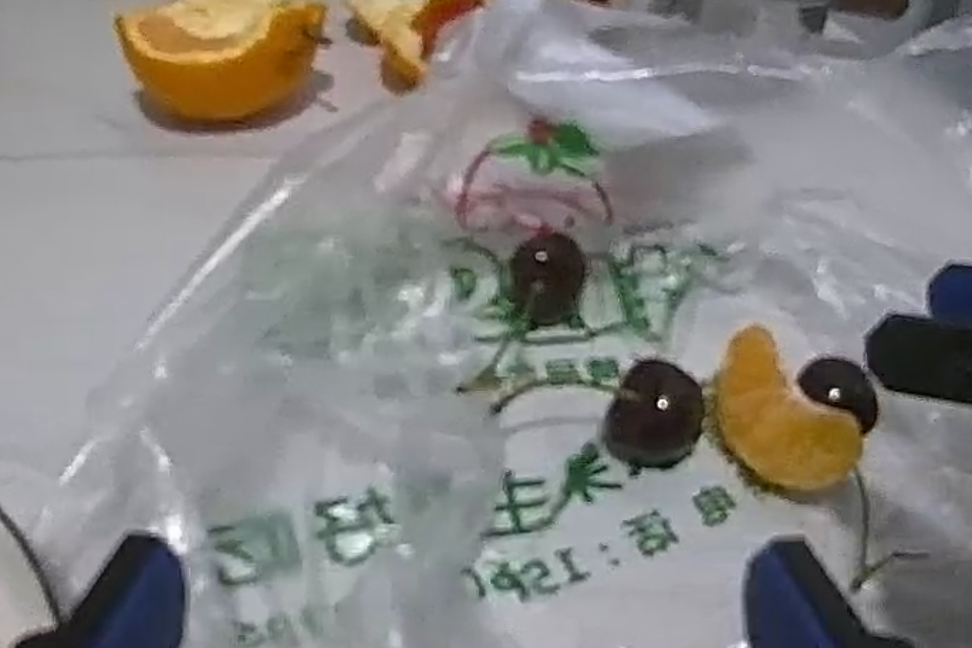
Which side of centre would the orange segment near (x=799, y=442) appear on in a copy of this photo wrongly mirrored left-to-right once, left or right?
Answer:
left
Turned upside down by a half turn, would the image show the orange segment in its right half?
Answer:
no
